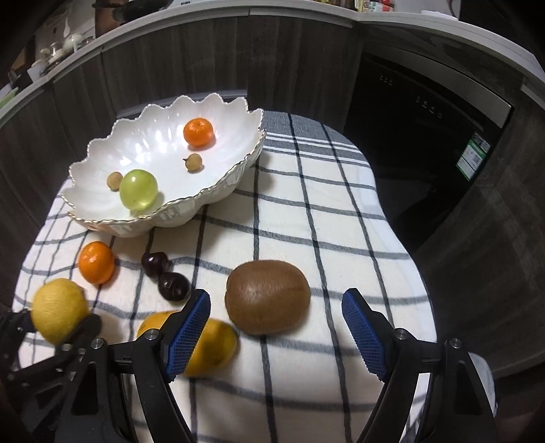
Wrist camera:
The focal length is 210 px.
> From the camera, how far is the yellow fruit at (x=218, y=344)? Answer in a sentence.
From the lens, the yellow fruit at (x=218, y=344) is about 0.127 metres away.
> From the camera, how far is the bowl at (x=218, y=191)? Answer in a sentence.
From the lens, the bowl at (x=218, y=191) is about 0.182 metres away.
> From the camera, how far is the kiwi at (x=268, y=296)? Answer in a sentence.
From the lens, the kiwi at (x=268, y=296) is about 0.132 metres away.
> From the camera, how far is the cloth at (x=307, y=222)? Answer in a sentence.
From the lens, the cloth at (x=307, y=222) is about 0.230 metres away.
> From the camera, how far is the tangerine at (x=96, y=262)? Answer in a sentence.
From the lens, the tangerine at (x=96, y=262) is about 0.149 metres away.
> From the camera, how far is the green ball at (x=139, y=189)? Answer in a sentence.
From the lens, the green ball at (x=139, y=189) is about 0.188 metres away.
